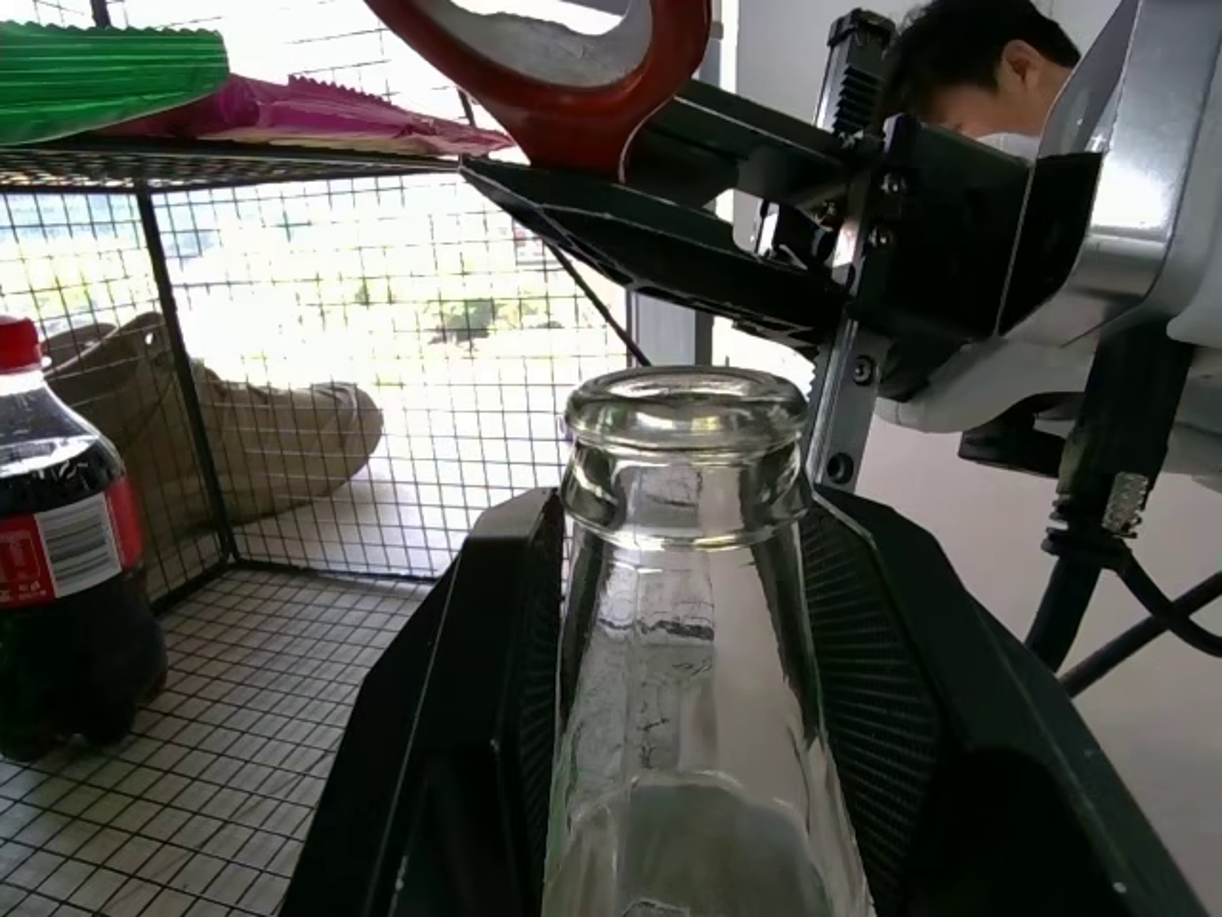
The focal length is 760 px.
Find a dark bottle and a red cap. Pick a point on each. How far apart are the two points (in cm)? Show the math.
Dark bottle: pixel (83, 650), depth ~ 26.2 cm
Red cap: pixel (20, 335), depth ~ 24.4 cm
Difference across the image ~ 10.8 cm
Depth difference = 26.2 - 24.4 = 1.8 cm
Total distance = sqrt(difference across the image**2 + depth difference**2) = sqrt(10.8**2 + 1.8**2) = 10.9 cm
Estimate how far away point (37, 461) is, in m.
0.249
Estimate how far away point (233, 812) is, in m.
0.246
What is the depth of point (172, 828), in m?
0.240
